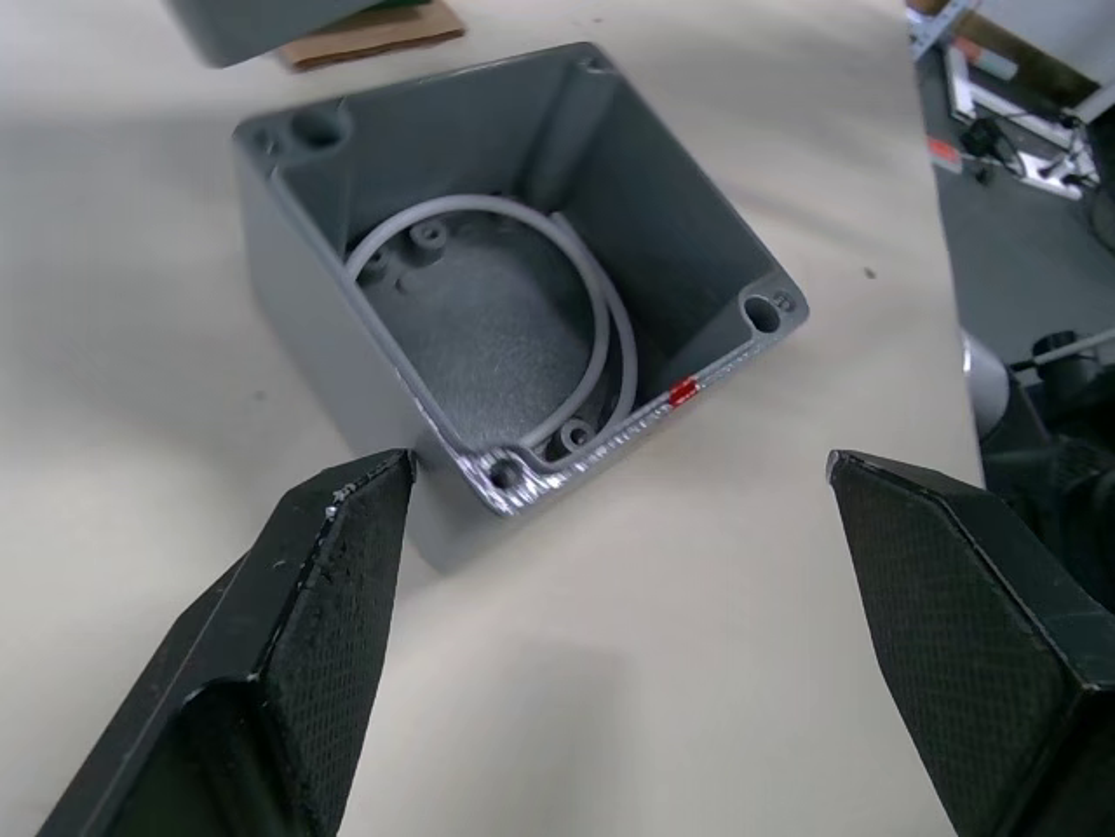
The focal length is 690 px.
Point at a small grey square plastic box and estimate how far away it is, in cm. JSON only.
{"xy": [443, 353], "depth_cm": 14.1}
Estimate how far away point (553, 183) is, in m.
0.15
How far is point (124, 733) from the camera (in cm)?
5.4
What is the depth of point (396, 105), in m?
0.11
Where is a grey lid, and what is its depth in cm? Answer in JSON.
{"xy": [256, 30], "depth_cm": 10.3}
